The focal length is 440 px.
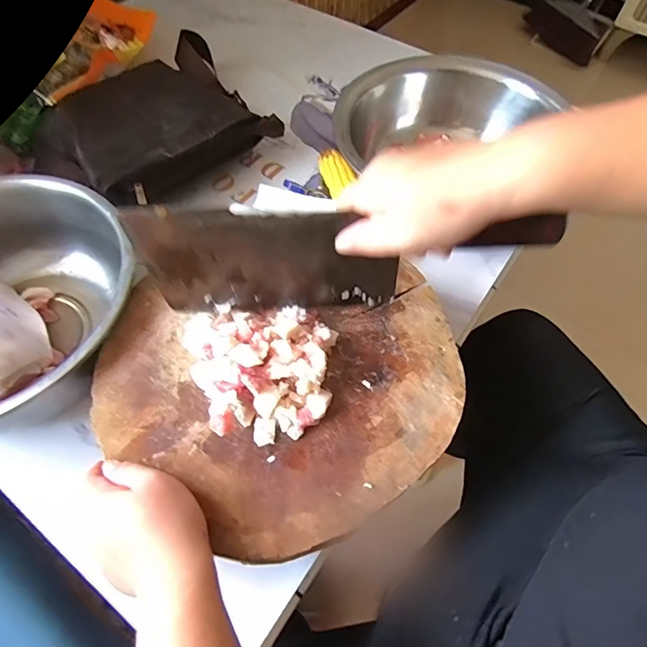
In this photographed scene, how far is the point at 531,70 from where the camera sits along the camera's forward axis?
2.06 meters

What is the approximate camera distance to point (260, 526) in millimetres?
317

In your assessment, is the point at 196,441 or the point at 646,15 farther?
the point at 646,15

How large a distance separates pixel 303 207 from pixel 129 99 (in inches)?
11.46

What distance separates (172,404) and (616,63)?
234.5cm

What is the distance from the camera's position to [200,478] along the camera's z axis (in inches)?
13.13

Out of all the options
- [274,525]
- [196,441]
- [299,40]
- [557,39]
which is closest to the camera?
[274,525]

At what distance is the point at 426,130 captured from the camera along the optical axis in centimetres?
65.1

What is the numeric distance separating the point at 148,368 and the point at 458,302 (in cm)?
35.3

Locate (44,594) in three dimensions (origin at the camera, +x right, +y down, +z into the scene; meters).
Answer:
(-0.320, 0.311, 0.505)

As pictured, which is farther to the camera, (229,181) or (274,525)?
(229,181)

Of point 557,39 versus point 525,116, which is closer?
point 525,116

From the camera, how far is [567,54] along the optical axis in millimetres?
1921

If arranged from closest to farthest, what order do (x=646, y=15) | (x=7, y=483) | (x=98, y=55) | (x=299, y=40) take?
(x=7, y=483), (x=98, y=55), (x=299, y=40), (x=646, y=15)

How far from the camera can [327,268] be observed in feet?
1.13

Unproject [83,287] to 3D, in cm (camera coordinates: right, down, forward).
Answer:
(-28.6, -4.3, 52.5)

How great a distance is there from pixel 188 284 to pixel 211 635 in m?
0.24

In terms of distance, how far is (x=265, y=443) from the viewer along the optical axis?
341 mm

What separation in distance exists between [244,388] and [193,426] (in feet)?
0.20

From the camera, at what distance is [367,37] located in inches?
33.03

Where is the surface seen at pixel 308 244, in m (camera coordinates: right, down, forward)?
(-0.011, -0.057, 0.319)

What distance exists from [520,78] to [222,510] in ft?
2.11

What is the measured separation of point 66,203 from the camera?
48.0cm
